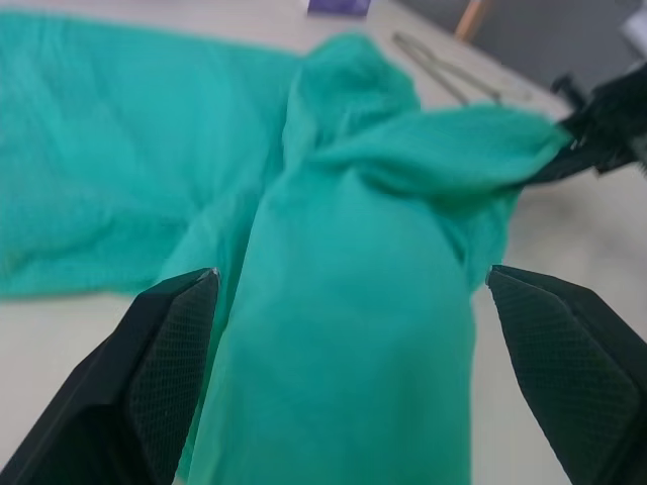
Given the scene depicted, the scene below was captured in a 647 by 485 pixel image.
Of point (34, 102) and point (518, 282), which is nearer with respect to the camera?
point (518, 282)

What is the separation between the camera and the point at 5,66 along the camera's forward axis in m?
0.23

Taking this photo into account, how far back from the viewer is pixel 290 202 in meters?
0.18

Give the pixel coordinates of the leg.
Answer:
(344, 334)

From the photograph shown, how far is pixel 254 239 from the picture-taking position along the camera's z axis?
0.523 ft

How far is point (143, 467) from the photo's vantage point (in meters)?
0.06

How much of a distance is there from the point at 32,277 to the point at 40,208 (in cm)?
3.4

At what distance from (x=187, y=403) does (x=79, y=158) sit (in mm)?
174

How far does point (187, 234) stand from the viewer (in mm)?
173

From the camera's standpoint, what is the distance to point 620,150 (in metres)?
0.24

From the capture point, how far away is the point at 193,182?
0.666 ft

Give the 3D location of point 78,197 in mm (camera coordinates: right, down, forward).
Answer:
(-113, -22, 181)

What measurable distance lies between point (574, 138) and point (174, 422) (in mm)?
268

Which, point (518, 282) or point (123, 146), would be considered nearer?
point (518, 282)

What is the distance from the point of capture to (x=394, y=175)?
0.671 ft

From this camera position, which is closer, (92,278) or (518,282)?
(518,282)

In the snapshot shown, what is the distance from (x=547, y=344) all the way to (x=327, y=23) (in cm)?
56.3

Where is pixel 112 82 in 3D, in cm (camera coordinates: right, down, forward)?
(-13.6, -10.6, 25.3)
